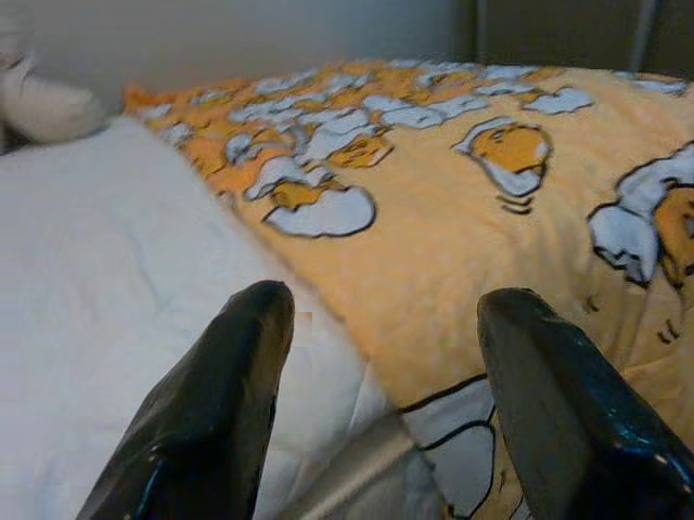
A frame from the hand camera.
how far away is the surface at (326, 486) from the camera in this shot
Approximately 34.9 cm.
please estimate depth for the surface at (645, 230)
Approximately 50.6 cm.
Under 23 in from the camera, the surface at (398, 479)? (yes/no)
Yes.
